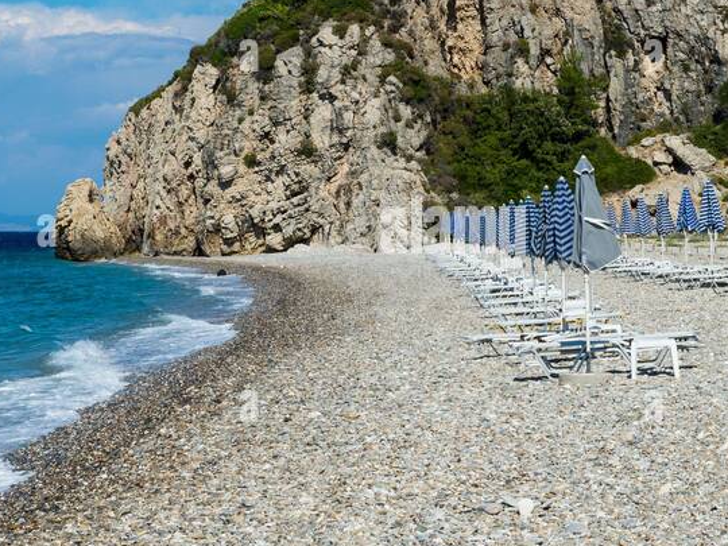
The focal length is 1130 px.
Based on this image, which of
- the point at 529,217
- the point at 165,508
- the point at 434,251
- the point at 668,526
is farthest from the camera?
the point at 434,251

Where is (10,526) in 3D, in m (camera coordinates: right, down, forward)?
(-3.67, 2.65, 12.10)

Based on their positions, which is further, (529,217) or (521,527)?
(529,217)

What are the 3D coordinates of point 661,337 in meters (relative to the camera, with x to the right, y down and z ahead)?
(4.64, 1.01, 17.33)

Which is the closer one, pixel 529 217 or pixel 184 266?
pixel 529 217

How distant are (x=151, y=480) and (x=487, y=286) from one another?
70.6 feet

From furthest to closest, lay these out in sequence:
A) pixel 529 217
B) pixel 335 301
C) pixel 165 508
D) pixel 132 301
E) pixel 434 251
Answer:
pixel 434 251 → pixel 132 301 → pixel 335 301 → pixel 529 217 → pixel 165 508

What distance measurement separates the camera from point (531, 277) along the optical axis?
3454 cm

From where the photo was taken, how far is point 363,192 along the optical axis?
262ft

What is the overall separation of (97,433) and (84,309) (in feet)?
95.1

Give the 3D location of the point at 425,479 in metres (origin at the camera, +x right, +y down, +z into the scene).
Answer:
(0.64, 2.12, 11.58)

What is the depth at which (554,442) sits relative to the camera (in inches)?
506

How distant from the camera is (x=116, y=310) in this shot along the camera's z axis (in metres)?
44.7

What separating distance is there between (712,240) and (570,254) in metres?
26.1

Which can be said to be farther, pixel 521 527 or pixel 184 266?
pixel 184 266

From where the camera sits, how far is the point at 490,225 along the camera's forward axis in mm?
52749

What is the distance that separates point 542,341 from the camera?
18.9m

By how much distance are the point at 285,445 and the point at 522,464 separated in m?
3.76

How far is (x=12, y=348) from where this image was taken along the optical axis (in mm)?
32466

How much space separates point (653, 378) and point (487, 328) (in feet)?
26.3

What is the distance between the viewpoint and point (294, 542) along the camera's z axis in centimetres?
983

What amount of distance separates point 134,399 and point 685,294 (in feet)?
59.9

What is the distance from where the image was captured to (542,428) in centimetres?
1376
